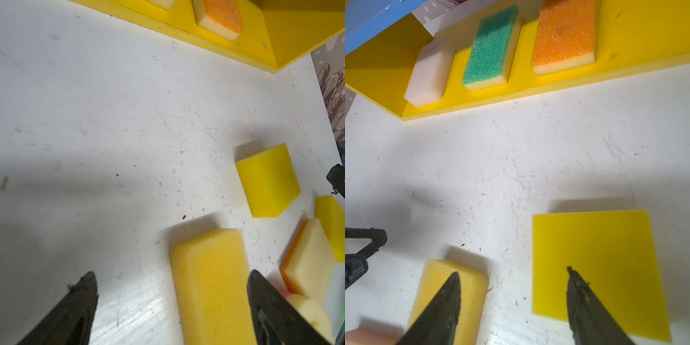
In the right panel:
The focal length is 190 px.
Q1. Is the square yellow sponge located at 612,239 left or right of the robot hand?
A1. right

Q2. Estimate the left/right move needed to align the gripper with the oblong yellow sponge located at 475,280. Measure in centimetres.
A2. left by 3.5 centimetres

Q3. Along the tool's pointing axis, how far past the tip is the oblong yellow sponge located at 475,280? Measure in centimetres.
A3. 5.7 centimetres

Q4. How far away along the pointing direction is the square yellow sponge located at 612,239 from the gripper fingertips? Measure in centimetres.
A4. 3.7 centimetres

